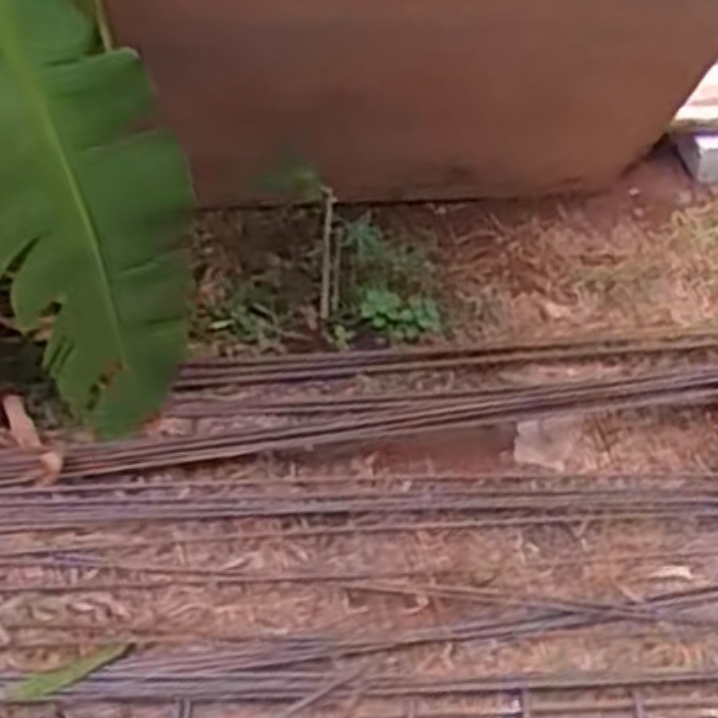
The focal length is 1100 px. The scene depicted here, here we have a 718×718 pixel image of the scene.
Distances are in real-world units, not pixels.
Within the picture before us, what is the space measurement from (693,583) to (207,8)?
1153mm

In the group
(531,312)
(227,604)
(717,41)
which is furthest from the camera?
(531,312)

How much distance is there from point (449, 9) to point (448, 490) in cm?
75.9

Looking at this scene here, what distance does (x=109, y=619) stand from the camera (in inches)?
66.05

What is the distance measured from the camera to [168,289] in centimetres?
166.5

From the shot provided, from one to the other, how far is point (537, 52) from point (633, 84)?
26.4cm

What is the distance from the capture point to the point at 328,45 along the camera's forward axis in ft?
5.82

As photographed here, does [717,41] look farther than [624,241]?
No

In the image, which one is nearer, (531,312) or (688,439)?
(688,439)

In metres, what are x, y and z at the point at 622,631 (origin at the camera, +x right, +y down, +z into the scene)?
(0.402, 0.416, 1.653)

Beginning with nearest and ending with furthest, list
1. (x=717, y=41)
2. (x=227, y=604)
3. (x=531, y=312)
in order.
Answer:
(x=227, y=604)
(x=717, y=41)
(x=531, y=312)

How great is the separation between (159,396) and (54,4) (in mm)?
695

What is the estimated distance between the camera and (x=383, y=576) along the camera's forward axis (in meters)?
1.73

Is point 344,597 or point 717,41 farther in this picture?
point 717,41

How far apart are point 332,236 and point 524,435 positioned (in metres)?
0.54

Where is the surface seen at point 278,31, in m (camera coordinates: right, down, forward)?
(-0.120, -0.506, 1.726)

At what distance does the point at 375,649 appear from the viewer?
5.445ft

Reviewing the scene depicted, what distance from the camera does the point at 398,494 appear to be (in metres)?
1.79

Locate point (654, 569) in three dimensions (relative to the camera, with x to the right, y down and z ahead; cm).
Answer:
(47.2, 33.6, 172.1)

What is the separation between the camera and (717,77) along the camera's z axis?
2.40 metres

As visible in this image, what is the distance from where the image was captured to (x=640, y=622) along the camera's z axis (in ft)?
5.45

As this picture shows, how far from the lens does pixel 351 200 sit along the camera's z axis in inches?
97.98

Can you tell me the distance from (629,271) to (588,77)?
529mm
